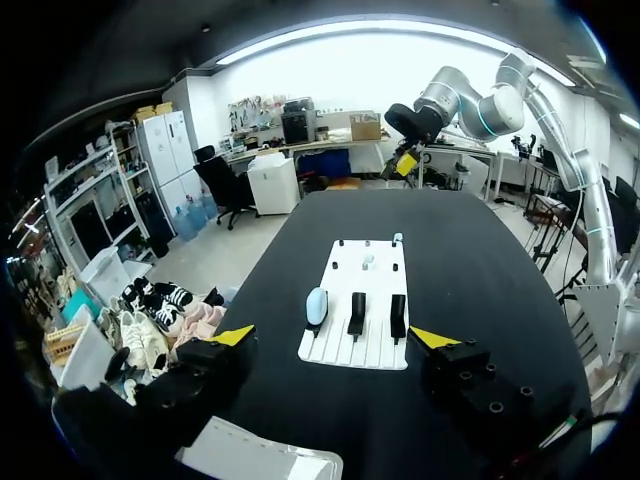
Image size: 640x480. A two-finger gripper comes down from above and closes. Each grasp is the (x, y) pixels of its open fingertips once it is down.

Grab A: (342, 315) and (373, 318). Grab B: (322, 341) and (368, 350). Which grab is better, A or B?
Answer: A

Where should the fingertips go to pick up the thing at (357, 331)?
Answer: [[344, 320], [371, 322]]

